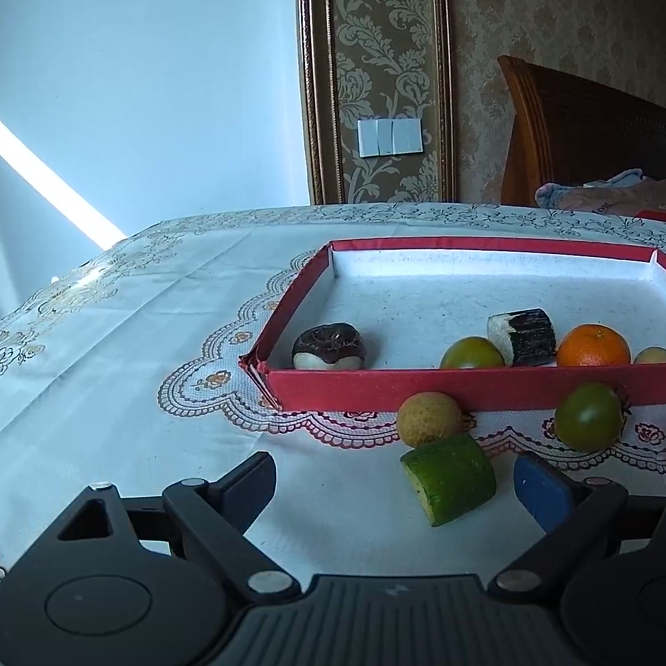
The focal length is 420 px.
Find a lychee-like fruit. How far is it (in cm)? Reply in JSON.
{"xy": [430, 419], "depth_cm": 18.8}
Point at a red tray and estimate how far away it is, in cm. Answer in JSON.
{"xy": [514, 390], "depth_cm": 20.7}
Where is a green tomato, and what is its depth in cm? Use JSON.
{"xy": [590, 416], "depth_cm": 18.0}
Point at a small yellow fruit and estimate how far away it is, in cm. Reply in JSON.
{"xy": [655, 356], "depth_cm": 21.1}
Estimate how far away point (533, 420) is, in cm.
21.4
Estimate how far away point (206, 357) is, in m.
0.277
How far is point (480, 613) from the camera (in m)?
0.052
